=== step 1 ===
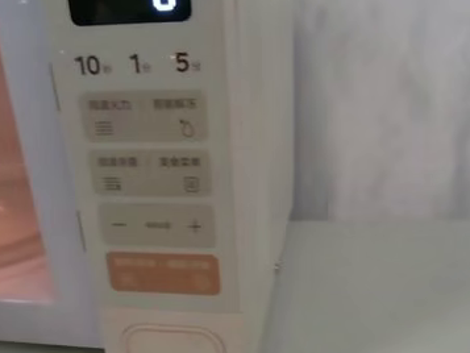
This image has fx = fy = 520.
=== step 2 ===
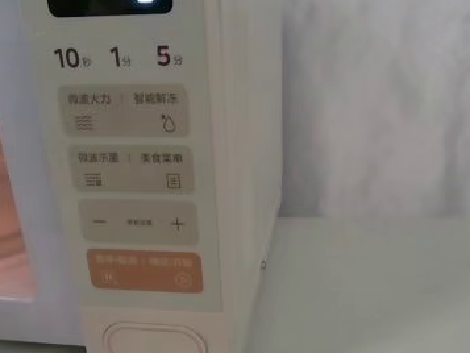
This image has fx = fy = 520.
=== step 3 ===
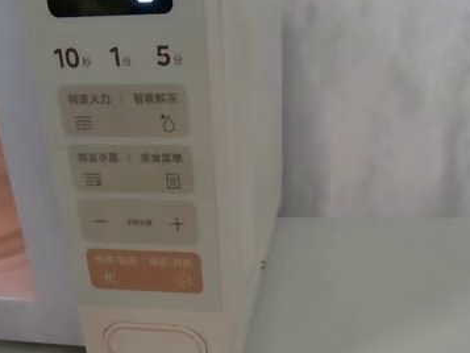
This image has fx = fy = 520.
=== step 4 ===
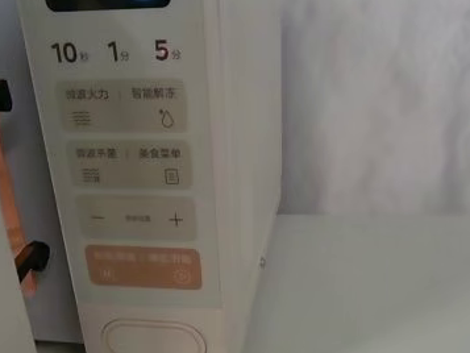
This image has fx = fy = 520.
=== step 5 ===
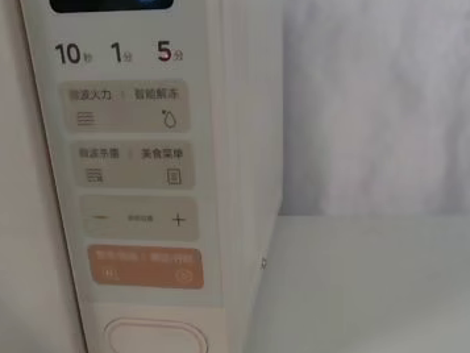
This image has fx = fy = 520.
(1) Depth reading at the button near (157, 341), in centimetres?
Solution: That's 27.0 cm.
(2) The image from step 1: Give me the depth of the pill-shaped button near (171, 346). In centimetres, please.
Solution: Around 27.3 cm.
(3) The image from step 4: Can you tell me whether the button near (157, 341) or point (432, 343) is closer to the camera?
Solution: The button near (157, 341) is the nearer one.
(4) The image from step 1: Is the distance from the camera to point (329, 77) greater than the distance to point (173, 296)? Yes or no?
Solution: yes
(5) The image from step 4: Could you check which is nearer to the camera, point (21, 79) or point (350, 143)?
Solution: Point (21, 79), it seems.
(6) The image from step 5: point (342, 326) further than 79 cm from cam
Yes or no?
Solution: no
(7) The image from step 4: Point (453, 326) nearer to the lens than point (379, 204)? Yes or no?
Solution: yes
